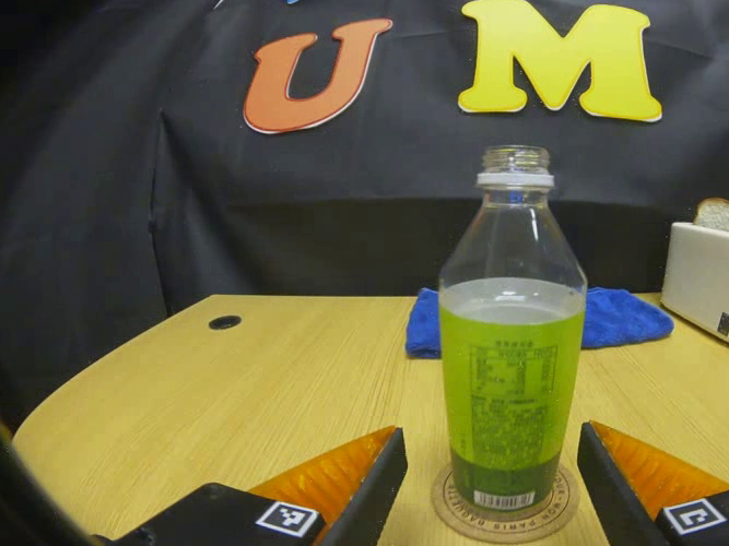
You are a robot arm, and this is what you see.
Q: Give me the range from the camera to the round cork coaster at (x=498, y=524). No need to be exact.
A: 120 millimeters
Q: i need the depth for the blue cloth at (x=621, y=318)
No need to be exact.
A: 321 millimeters
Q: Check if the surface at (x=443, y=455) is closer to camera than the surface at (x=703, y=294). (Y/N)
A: Y
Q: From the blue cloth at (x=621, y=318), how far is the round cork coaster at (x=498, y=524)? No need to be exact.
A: 325 millimeters
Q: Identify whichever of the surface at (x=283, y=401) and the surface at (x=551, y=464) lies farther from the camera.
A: the surface at (x=283, y=401)
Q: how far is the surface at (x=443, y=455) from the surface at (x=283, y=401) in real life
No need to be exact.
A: 146 millimeters
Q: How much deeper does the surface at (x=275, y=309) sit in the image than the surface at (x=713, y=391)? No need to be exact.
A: 359 millimeters
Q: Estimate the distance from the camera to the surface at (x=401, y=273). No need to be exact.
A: 542 millimeters
